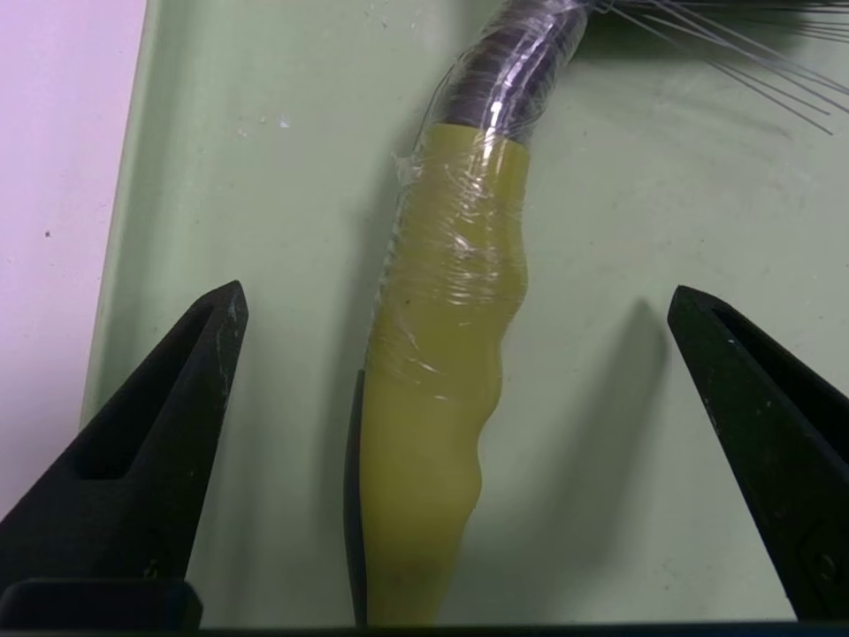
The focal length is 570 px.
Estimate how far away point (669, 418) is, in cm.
13.6
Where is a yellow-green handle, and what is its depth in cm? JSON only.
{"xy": [455, 286], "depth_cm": 10.4}
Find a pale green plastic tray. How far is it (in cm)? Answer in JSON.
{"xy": [694, 191], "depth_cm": 13.2}
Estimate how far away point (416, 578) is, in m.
0.111
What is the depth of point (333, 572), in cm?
14.0
